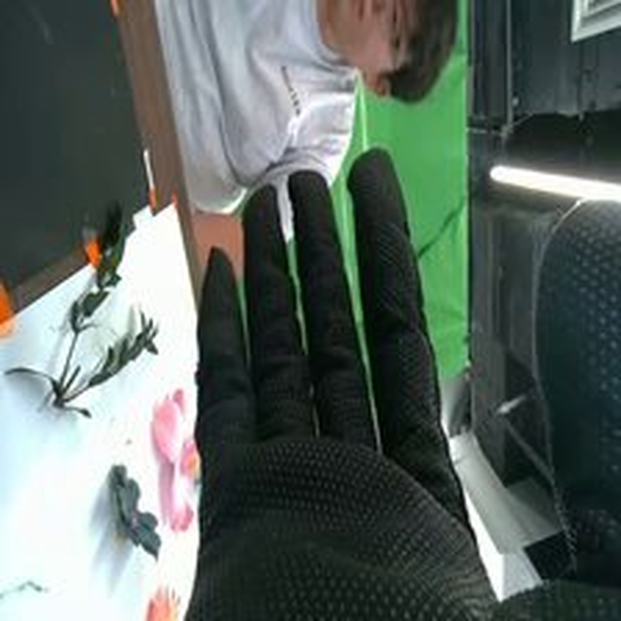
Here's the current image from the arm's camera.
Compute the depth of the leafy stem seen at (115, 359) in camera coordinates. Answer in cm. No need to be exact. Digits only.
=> 24
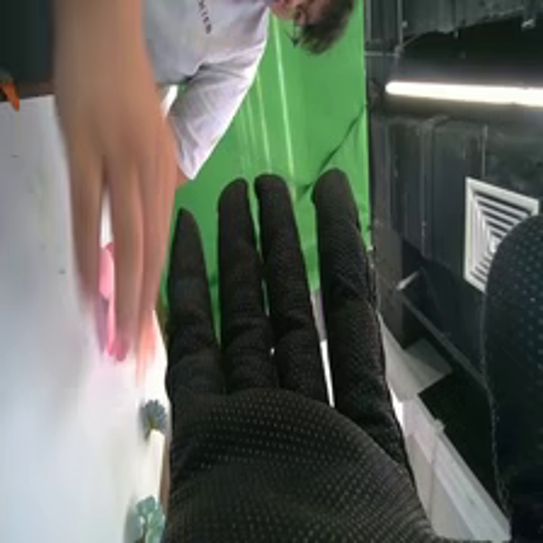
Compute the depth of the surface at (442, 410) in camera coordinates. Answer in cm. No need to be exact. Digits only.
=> 273
